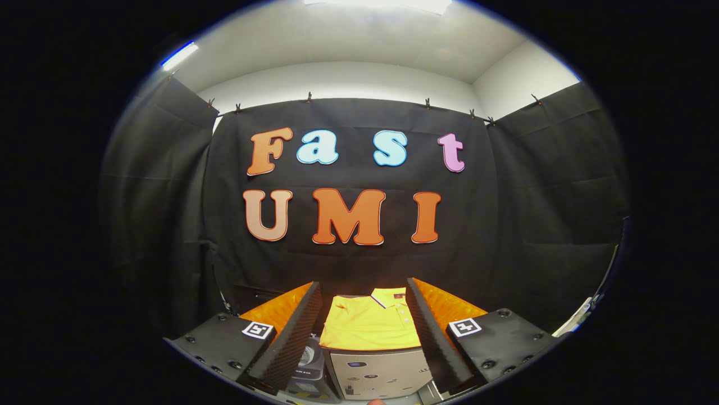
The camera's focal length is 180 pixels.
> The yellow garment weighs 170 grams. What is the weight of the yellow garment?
170 grams
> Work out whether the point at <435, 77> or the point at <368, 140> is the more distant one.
Out of the point at <435, 77> and the point at <368, 140>, the one further from the camera is the point at <435, 77>.
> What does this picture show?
A fisheye view past two gripper fingers shows a yellow garment on a light-coloured surface, with colourful letters spelling "Fast UMI" on a black curtain behind it.
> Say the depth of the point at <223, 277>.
The camera sees the point at <223, 277> at a depth of 763 millimetres.
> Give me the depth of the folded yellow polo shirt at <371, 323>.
Relative to the camera, the folded yellow polo shirt at <371, 323> sits at a depth of 418 millimetres.
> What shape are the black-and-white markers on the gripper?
Square
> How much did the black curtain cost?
The photo doesn't show the curtain's price, so I can't tell.
